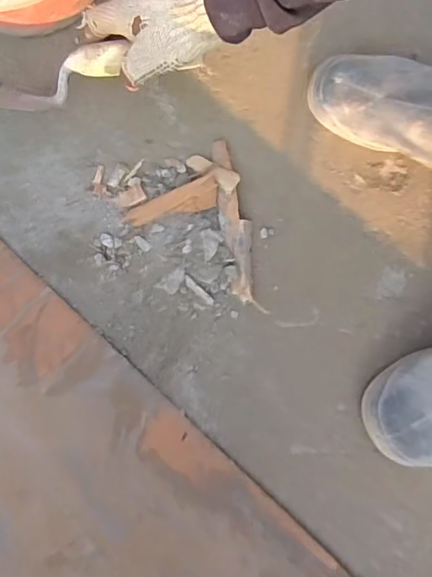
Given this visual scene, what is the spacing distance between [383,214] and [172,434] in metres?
0.306

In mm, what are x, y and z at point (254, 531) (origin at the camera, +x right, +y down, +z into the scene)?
(27, 198, 497)

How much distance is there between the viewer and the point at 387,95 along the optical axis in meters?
0.508

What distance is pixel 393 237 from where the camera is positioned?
22.03 inches

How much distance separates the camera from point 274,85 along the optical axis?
54.5cm

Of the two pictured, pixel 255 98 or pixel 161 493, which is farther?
pixel 255 98

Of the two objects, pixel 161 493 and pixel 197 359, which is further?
pixel 197 359

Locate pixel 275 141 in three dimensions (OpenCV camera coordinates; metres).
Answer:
(0.063, -0.160, 0.540)

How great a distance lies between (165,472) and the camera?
18.58 inches

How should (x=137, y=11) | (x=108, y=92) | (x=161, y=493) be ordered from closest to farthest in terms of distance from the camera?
1. (x=137, y=11)
2. (x=161, y=493)
3. (x=108, y=92)

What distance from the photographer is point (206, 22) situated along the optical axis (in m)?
0.393

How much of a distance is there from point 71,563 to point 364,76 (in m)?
0.488

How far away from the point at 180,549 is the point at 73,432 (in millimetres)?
118

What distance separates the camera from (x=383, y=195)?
0.557 m

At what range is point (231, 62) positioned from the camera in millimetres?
531

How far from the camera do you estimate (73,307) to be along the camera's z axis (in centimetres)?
50.8

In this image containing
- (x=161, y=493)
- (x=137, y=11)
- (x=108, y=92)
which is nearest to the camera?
(x=137, y=11)

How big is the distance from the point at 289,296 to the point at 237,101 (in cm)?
21.3

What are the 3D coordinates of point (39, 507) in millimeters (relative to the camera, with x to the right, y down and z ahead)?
(-128, 150, 387)

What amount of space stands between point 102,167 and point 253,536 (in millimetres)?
359

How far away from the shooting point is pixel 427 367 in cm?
51.8

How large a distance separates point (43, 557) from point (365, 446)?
0.315 m
